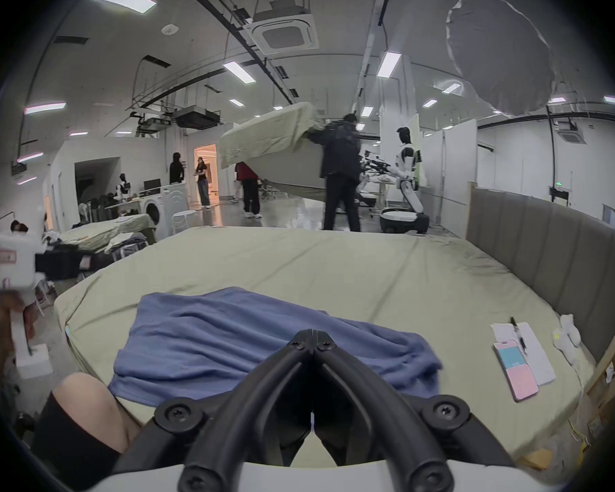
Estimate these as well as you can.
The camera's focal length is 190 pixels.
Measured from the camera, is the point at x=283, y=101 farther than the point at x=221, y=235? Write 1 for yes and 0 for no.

1

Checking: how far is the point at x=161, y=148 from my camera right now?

5.89 meters.

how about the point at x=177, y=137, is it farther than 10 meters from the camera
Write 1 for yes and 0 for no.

0

